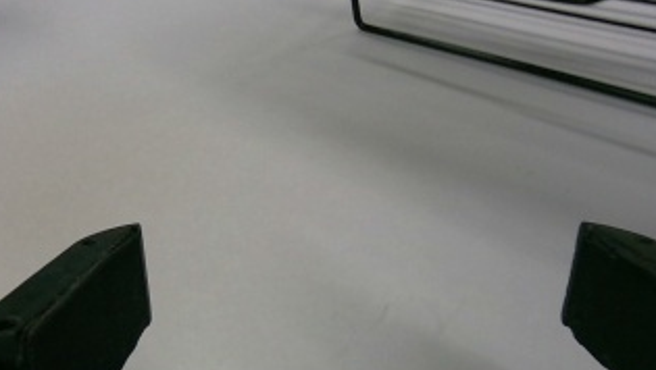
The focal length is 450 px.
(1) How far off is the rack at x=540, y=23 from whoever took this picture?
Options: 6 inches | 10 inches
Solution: 10 inches
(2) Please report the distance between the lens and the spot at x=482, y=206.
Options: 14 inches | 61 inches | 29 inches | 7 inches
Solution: 7 inches
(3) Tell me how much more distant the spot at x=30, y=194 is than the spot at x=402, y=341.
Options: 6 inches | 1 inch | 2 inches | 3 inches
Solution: 3 inches
